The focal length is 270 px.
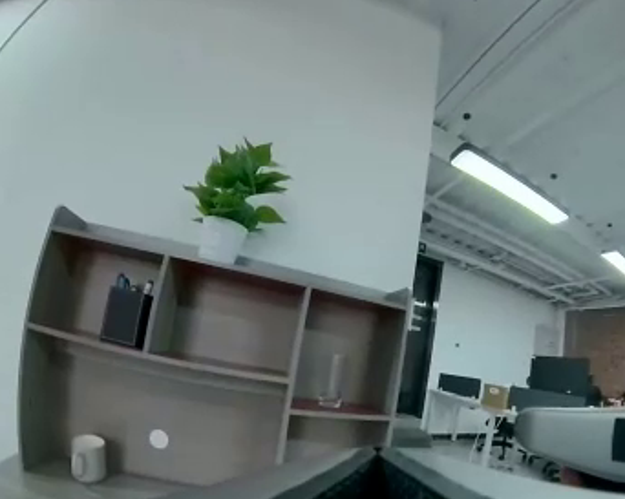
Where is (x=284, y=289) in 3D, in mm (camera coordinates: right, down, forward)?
(-69, 95, 667)

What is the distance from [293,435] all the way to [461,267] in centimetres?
394.4

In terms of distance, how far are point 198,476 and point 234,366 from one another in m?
0.324

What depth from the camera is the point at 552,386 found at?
1.593 meters

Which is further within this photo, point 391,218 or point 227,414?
point 391,218

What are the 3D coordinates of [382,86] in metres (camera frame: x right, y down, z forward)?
(0.236, -0.627, 0.994)

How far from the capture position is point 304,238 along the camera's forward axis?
76.4 cm

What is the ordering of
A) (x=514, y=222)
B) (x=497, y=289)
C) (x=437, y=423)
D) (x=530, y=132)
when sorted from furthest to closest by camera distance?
(x=497, y=289) > (x=437, y=423) > (x=514, y=222) > (x=530, y=132)

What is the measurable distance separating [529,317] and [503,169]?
12.252 ft

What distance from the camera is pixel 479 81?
1.506 m

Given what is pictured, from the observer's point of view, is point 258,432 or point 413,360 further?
point 413,360

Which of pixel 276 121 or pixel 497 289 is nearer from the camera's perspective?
pixel 276 121

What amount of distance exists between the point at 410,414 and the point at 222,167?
382.9 cm

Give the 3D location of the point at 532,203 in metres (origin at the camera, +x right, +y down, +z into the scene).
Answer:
(1.614, -0.435, 1.695)

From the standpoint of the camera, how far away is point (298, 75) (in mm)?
927

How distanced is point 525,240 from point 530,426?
12.298ft

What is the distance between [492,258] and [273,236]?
382.4 centimetres

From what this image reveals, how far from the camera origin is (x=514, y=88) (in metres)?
1.426

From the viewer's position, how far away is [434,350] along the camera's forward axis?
11.091ft

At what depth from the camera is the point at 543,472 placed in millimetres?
1662

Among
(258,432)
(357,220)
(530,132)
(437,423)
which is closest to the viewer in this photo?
(258,432)

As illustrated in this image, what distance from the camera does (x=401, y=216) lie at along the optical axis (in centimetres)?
84.4

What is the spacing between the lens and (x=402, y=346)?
602 millimetres
